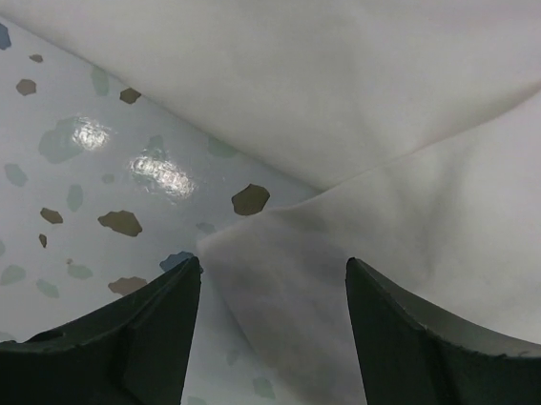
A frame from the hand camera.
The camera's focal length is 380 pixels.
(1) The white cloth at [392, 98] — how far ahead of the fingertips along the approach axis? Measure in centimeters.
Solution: approximately 4.8 centimeters
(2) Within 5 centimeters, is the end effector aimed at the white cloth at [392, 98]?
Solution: nope
